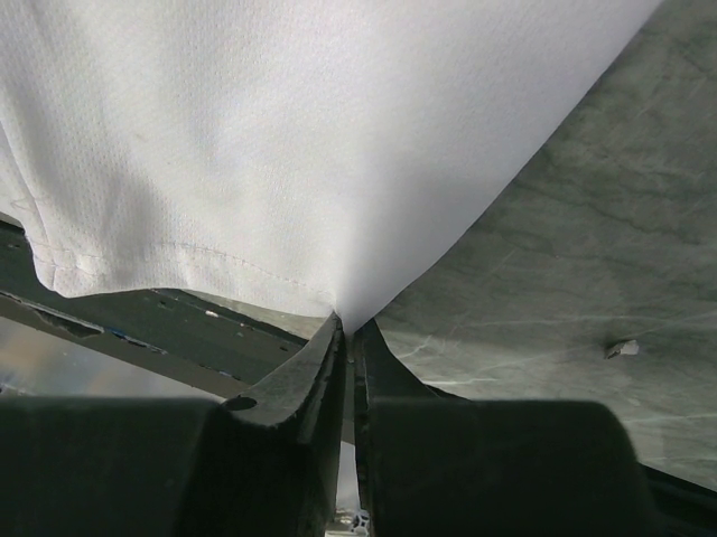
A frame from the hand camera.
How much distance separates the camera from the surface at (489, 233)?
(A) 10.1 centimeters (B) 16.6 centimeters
A
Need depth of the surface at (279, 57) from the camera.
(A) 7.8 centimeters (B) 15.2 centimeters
A
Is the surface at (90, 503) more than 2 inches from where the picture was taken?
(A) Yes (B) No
B
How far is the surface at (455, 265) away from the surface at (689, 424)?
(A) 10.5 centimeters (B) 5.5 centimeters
A
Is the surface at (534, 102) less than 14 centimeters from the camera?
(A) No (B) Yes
B
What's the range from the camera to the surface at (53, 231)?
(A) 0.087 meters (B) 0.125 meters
B
